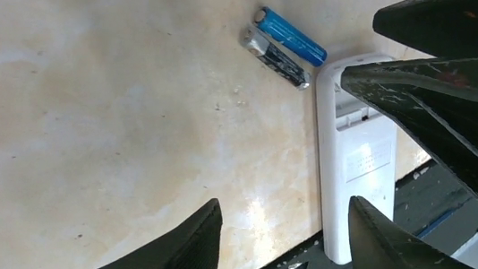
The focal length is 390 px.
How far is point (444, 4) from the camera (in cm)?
14.6
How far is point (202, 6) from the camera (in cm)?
16.5
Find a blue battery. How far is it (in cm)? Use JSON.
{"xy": [271, 23], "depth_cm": 17.6}
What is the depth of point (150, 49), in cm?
15.9
